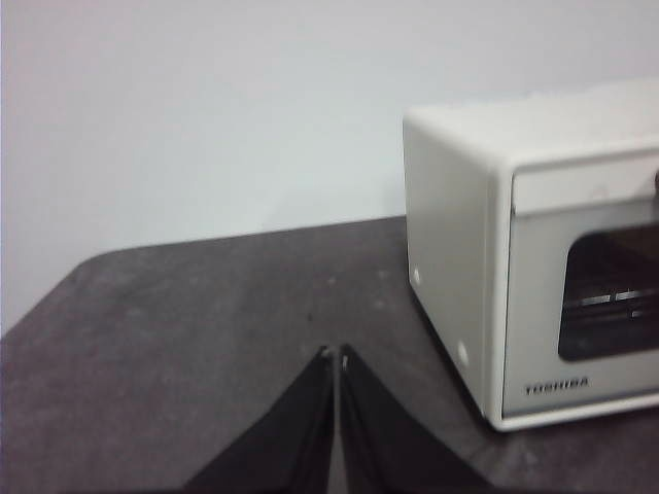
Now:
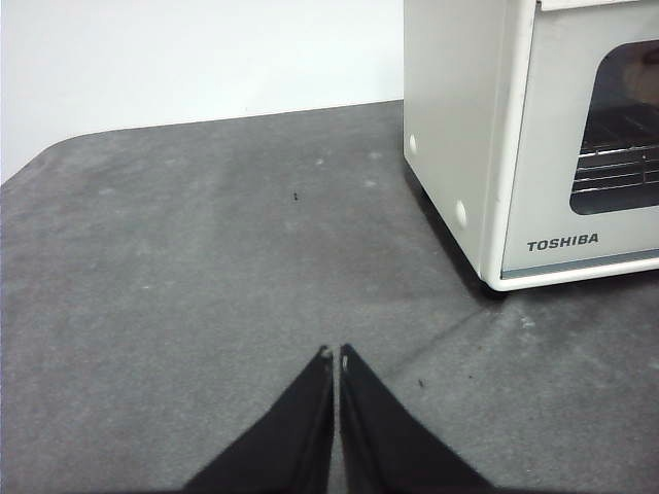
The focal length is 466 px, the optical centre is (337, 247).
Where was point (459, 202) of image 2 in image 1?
[461, 343]
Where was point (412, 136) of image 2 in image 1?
[416, 269]
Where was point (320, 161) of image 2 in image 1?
[332, 279]
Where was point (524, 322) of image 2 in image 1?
[528, 458]
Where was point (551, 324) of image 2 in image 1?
[553, 460]
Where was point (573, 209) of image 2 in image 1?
[562, 359]
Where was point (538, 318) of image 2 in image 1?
[540, 454]
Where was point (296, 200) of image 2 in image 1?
[310, 321]
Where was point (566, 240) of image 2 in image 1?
[559, 384]
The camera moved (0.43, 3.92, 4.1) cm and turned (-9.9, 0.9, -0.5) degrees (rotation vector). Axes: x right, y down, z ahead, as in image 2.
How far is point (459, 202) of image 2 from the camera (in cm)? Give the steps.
In image 1: (461, 343)
Lens distortion: small
With the camera's turn undone = (461, 343) rotated by (9.9, -0.9, 0.5) degrees = (450, 262)
Parallax in y = 262 - 202 = 60 px
Pixels from centre = 262 - 247 = 15 px
Depth = (focal length * move down - pixels from centre * move ahead) / parallax = (466 * 3.92 - 15 * 4.1) / 60 = (1826.72 - 61.5) / 60 = 1765.22 / 60 = 29.4 cm
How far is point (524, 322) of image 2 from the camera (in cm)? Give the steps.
In image 1: (528, 458)
Lens distortion: small
With the camera's turn undone = (528, 458) rotated by (9.9, -0.9, 0.5) degrees = (507, 368)
Parallax in y = 368 - 322 = 46 px
Pixels from centre = 368 - 247 = 121 px
Depth = (focal length * move down - pixels from centre * move ahead) / parallax = (466 * 3.92 - 121 * 4.1) / 46 = (1826.72 - 496.1) / 46 = 1330.62 / 46 = 28.9 cm
